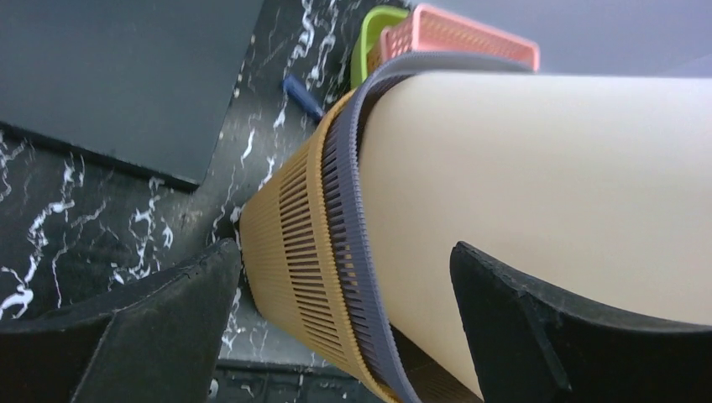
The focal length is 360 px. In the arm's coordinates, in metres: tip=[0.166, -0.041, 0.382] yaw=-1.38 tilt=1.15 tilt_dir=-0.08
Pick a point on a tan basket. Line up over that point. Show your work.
Tan basket: at (295, 236)
Spot straight below the gripper: (199, 269)
Offset right in the image: about 0.036 m
Offset up in the image: about 0.021 m
Image right, in the arm's axes = (cos(yaw), sin(yaw)) = (cos(-1.38), sin(-1.38)) = (0.190, -0.982)
Image up, in the arm's axes = (-sin(yaw), cos(yaw)) = (0.982, 0.190)
Move = offset right * image right + offset up * image up = 0.036 * (0.190, -0.982) + 0.021 * (0.982, 0.190) = (0.027, -0.031) m
New position = tip + move = (0.166, -0.041) + (0.027, -0.031) = (0.193, -0.072) m
Distance to move = sqrt(0.027^2 + (-0.031)^2) = 0.041 m
Already lined up (within 0.02 m)? 0.041 >= 0.02, so no
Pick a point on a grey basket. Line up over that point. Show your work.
Grey basket: at (348, 211)
Spot straight below the gripper: (199, 269)
Offset right in the image: about 0.034 m
Offset up in the image: about 0.027 m
Image right, in the arm's axes = (cos(yaw), sin(yaw)) = (cos(-1.38), sin(-1.38)) = (0.190, -0.982)
Image up, in the arm's axes = (-sin(yaw), cos(yaw)) = (0.982, 0.190)
Move = offset right * image right + offset up * image up = 0.034 * (0.190, -0.982) + 0.027 * (0.982, 0.190) = (0.033, -0.028) m
New position = tip + move = (0.166, -0.041) + (0.033, -0.028) = (0.199, -0.069) m
Distance to move = sqrt(0.033^2 + (-0.028)^2) = 0.043 m
Already lined up (within 0.02 m)? 0.043 >= 0.02, so no
